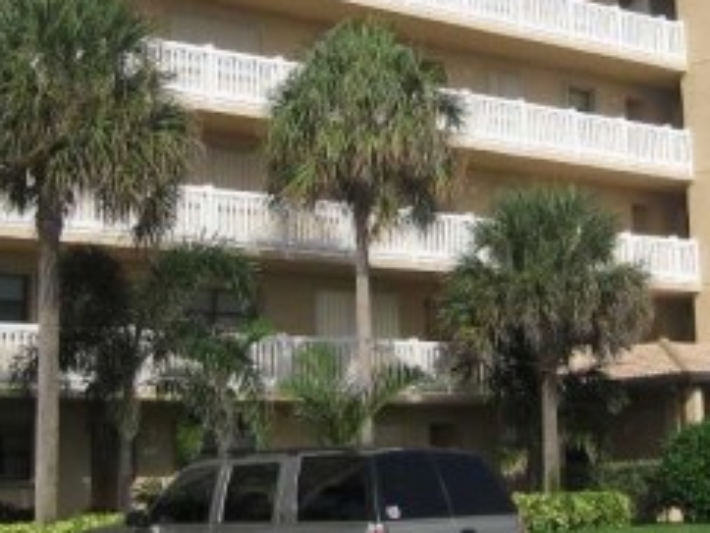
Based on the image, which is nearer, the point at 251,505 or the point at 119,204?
the point at 251,505

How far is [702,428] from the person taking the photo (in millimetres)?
35471

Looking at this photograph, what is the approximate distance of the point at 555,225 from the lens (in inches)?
1308

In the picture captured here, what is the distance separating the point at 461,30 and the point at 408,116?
860cm

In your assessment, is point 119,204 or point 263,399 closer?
point 119,204

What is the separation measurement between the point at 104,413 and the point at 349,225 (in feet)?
23.2

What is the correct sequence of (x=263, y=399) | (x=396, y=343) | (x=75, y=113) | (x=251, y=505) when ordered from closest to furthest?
(x=251, y=505)
(x=75, y=113)
(x=263, y=399)
(x=396, y=343)

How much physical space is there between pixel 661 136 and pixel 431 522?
87.3ft

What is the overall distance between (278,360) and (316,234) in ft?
9.10

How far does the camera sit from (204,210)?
109 feet

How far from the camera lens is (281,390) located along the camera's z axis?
105 ft

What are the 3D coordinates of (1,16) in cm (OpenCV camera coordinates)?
(-500, -355, 2522)

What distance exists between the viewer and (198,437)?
29362mm

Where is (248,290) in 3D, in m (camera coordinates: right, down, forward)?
(-1.77, 0.39, 29.92)

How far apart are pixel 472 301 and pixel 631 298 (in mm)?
3004

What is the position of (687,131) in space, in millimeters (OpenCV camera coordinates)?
(8138, -3301, 42977)

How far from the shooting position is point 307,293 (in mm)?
37295

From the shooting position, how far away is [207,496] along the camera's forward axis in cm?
1833

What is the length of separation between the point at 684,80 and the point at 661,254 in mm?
4842

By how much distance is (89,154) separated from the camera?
24897mm

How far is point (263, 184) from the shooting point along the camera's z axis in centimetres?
3587

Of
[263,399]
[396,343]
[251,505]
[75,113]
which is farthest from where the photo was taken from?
[396,343]

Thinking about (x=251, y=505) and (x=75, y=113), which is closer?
(x=251, y=505)
